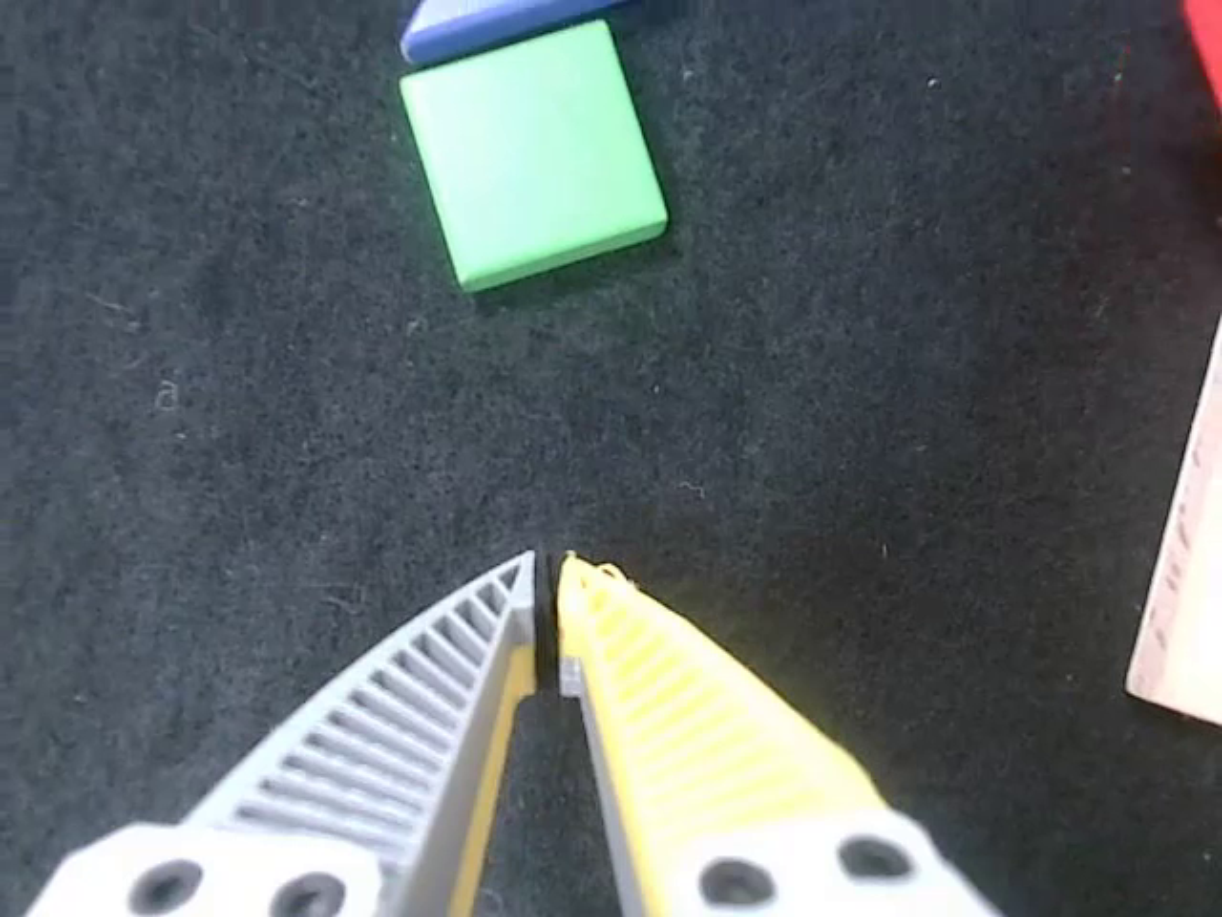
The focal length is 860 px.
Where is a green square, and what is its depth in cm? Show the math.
Location: (537, 155)
Endpoints: (502, 49), (568, 265)
Apparent size = √((568 − 502)² + (265 − 49)²) = 226 px
Actual size ≈ 3.9 cm
Distance from the camera = focal length × actual size ÷ apparent size = 860 × 3.9 ÷ 226 = 14.8 cm
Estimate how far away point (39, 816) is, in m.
0.158
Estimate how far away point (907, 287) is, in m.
0.159
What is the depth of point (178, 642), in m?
0.159
